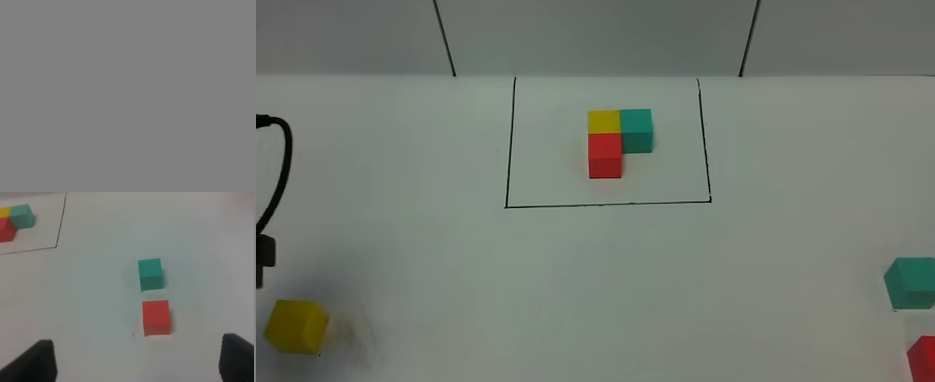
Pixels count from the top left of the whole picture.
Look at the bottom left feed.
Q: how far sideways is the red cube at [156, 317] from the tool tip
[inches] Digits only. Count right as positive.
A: 1.6
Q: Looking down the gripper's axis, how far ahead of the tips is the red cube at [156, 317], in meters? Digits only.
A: 0.202
